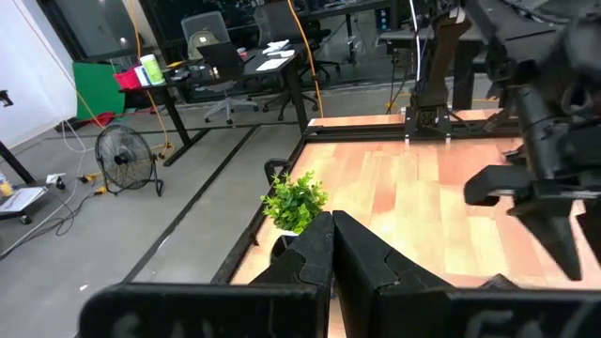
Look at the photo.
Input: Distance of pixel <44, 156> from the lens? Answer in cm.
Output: 319.0 centimeters.
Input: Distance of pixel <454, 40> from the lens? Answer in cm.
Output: 61.8 centimeters.
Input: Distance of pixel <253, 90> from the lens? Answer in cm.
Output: 357.5 centimeters.
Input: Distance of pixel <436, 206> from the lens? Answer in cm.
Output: 61.4 centimeters.
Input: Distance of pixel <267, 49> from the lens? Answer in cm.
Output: 239.0 centimeters.
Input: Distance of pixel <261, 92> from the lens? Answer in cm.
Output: 356.9 centimeters.
